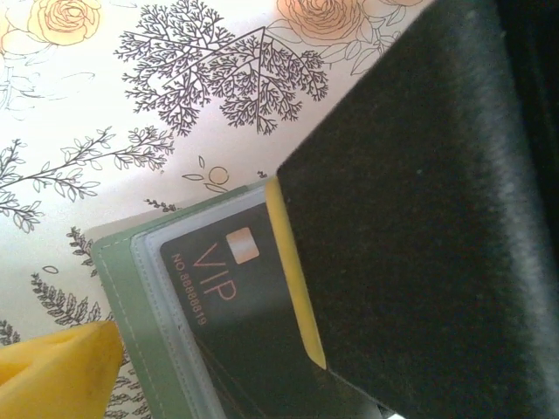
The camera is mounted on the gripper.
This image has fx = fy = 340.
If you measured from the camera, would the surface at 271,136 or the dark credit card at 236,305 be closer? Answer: Between the dark credit card at 236,305 and the surface at 271,136, the nearer to the camera turns out to be the dark credit card at 236,305.
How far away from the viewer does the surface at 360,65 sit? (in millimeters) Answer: The estimated depth of the surface at 360,65 from the camera is 146 mm.
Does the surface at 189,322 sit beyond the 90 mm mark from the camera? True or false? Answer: true
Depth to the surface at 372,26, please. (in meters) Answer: The estimated depth of the surface at 372,26 from the camera is 0.150 m.
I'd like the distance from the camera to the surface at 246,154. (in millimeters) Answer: In this image, the depth of the surface at 246,154 is roughly 134 mm.
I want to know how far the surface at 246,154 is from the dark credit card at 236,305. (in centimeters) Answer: Measured point to point, the surface at 246,154 and the dark credit card at 236,305 are 5.8 cm apart.
